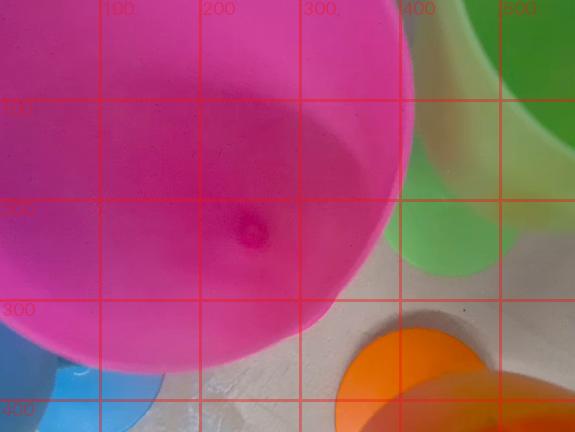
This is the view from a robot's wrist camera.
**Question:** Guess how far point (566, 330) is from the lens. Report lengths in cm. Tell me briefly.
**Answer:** 23 centimetres from the camera.

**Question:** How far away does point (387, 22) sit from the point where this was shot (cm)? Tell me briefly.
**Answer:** Close to 9 centimetres.

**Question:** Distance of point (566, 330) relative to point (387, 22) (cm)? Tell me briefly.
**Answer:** Roughly 20 centimetres in a straight line.

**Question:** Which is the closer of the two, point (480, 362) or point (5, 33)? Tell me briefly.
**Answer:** Going with point (5, 33).

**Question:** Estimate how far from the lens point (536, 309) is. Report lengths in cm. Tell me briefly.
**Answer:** Point (536, 309) sits about 23 centimetres away.

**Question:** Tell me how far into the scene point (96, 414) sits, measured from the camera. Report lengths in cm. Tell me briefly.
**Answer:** I'd estimate 24 centimetres.

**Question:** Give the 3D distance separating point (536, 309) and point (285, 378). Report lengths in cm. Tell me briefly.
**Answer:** The distance is about 12 centimetres.

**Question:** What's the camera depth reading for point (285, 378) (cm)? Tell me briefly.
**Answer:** I'd estimate 24 centimetres.

